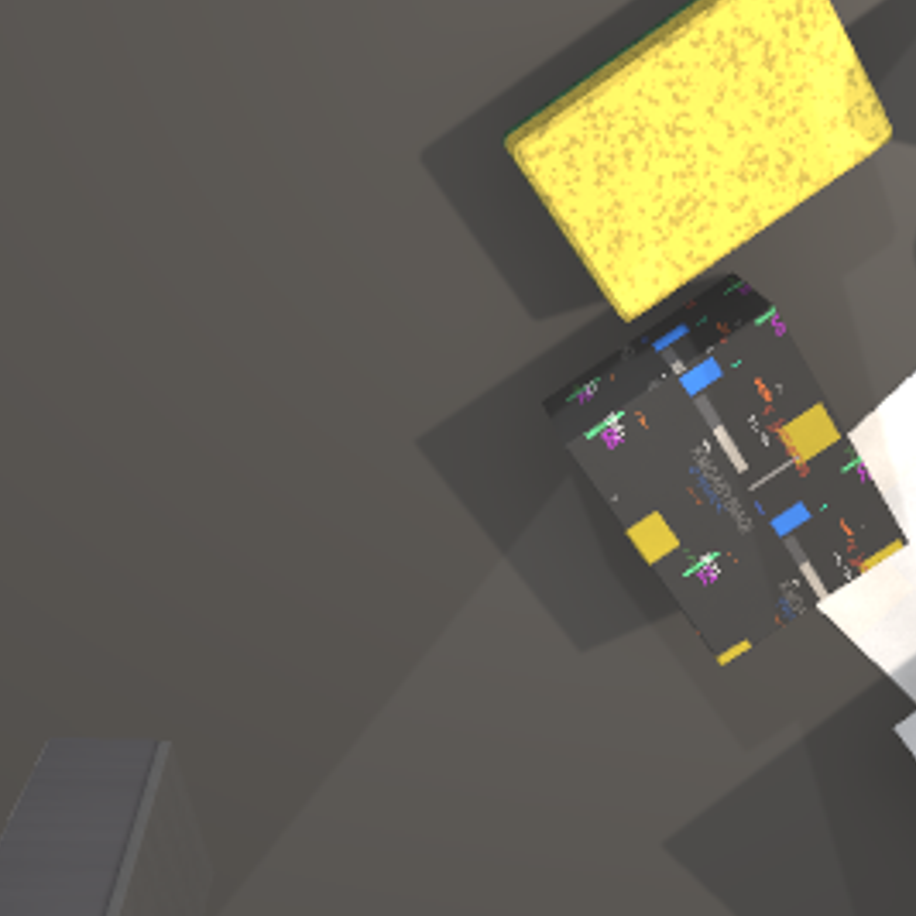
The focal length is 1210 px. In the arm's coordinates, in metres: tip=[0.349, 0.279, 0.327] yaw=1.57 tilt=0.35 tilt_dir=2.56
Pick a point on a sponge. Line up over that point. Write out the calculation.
Sponge: at (701, 132)
Where the gripper would land: (402, 175)
Offset right in the image ≈ 0.088 m
Offset up in the image ≈ 0.016 m
Image right, in the arm's axes = (cos(yaw), sin(yaw)) = (cos(1.57), sin(1.57)) = (0.001, 1.000)
Image up, in the arm's axes = (-sin(yaw), cos(yaw)) = (-1.000, 0.001)
Move = offset right × image right + offset up × image up = 0.088 × (0.001, 1.000) + 0.016 × (-1.000, 0.001) = (-0.016, 0.088) m
Goal = tip + move = (0.349, 0.279) + (-0.016, 0.088) = (0.333, 0.367) m
Length of the move = √((-0.016)² + 0.088²) = 0.089 m
Already lined up (within 0.02 m)? 0.089 ≥ 0.02, so no
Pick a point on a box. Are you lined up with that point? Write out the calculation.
Box: at (725, 468)
Where the gripper would land: (402, 175)
Offset right in the image ≈ 0.097 m
Offset up in the image ≈ -0.088 m
Image right, in the arm's axes = (cos(yaw), sin(yaw)) = (cos(1.57), sin(1.57)) = (0.001, 1.000)
Image up, in the arm's axes = (-sin(yaw), cos(yaw)) = (-1.000, 0.001)
Move = offset right × image right + offset up × image up = 0.097 × (0.001, 1.000) + (-0.088) × (-1.000, 0.001) = (0.088, 0.097) m
Goal = tip + move = (0.349, 0.279) + (0.088, 0.097) = (0.437, 0.376) m
Length of the move = √(0.088² + 0.097²) = 0.131 m
Lined up (within 0.02 m)? 0.131 ≥ 0.02, so no
